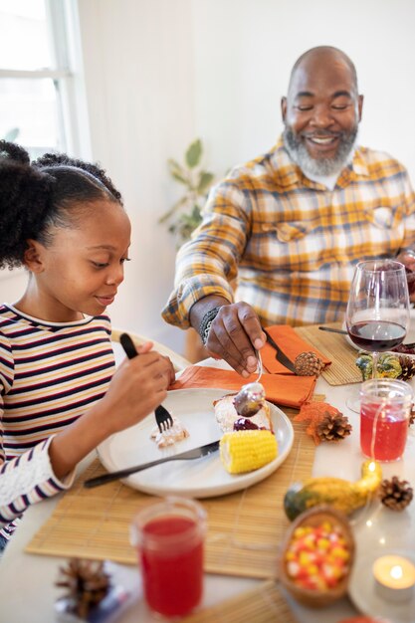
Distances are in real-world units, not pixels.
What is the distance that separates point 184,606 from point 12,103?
2.58 meters

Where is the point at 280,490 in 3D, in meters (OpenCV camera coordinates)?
(0.12, 0.29, 0.89)

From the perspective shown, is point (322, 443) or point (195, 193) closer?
point (322, 443)

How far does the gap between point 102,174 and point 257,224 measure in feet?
2.91

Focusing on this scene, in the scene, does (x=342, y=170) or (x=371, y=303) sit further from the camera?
(x=342, y=170)

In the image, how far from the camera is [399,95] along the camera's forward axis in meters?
3.30

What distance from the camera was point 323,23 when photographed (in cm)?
338

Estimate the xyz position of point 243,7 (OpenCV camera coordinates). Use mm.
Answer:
(239, -2031, 3635)

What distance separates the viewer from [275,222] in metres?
2.21

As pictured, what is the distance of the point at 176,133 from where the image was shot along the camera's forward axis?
3.75m

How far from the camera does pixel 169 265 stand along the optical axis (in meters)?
3.84

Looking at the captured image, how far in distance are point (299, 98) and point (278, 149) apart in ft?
0.72

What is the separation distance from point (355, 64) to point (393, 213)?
152 centimetres

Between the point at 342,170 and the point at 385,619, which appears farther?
the point at 342,170

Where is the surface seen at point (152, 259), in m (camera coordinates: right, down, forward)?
(-0.37, -0.35, 3.64)

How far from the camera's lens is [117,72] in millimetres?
3104

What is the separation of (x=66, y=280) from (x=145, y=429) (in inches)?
15.4

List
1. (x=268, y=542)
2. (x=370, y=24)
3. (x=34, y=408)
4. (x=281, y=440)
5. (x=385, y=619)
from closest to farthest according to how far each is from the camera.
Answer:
(x=385, y=619) → (x=268, y=542) → (x=281, y=440) → (x=34, y=408) → (x=370, y=24)

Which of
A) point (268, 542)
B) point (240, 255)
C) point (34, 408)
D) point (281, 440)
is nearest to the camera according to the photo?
point (268, 542)

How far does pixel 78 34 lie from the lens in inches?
110

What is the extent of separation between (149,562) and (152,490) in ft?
0.75

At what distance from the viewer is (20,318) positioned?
129cm

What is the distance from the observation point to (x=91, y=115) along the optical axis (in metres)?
2.93
